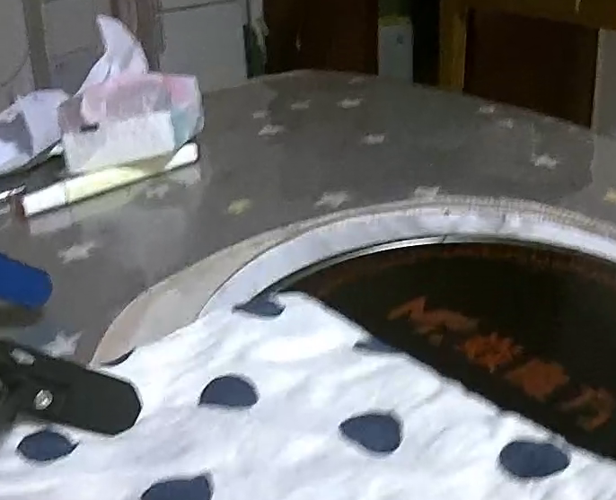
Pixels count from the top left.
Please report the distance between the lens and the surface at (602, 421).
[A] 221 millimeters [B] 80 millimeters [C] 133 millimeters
A
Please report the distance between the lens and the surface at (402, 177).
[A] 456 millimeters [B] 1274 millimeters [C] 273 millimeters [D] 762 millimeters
A
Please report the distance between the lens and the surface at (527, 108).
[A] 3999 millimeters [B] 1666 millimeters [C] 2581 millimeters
C
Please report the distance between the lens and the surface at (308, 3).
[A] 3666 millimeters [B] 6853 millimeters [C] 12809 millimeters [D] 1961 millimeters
A
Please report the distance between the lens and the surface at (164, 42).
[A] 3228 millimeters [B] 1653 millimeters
A
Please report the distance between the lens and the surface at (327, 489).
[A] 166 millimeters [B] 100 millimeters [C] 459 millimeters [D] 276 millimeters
A
